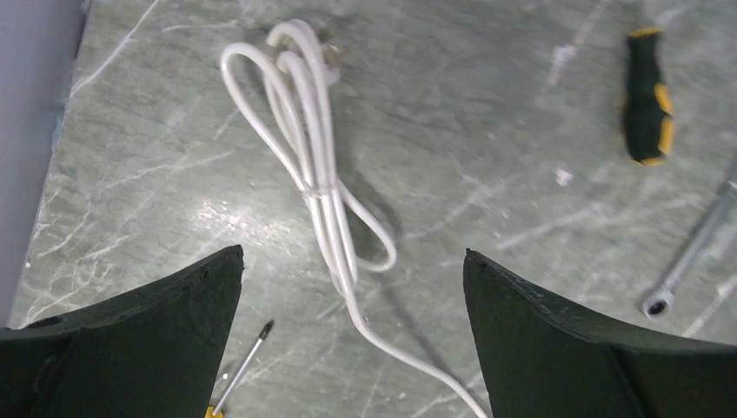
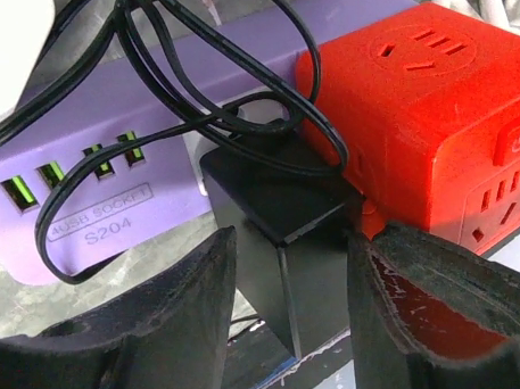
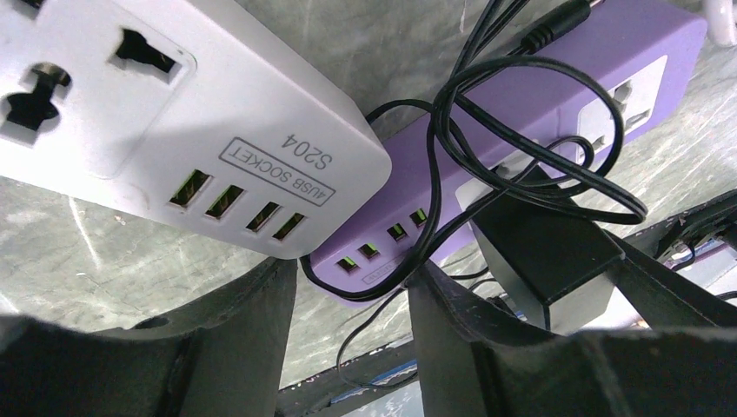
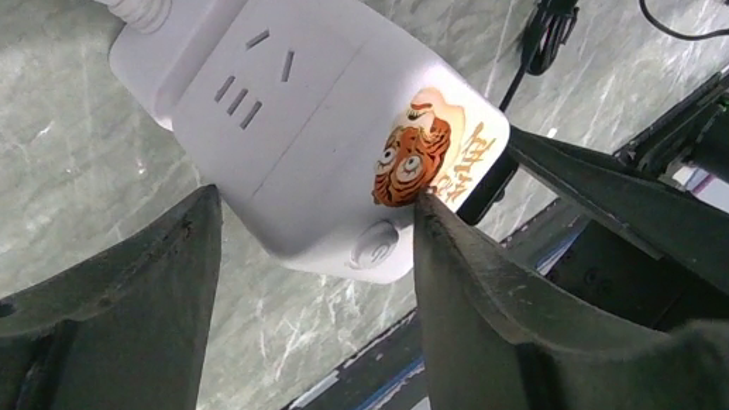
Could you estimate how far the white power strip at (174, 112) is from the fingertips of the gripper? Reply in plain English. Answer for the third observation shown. The white power strip at (174, 112) is 3.5 inches away.
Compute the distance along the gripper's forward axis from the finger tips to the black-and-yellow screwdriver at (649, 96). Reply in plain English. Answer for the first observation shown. Looks like 4.9 inches.
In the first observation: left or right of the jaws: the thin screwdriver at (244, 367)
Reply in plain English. Left!
